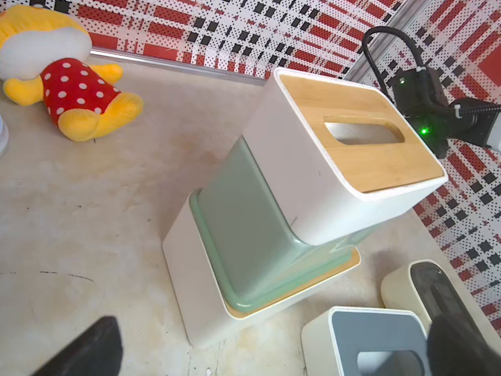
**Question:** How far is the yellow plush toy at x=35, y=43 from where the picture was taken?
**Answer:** 37.7 centimeters

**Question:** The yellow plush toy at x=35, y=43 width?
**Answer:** 11.6 centimeters

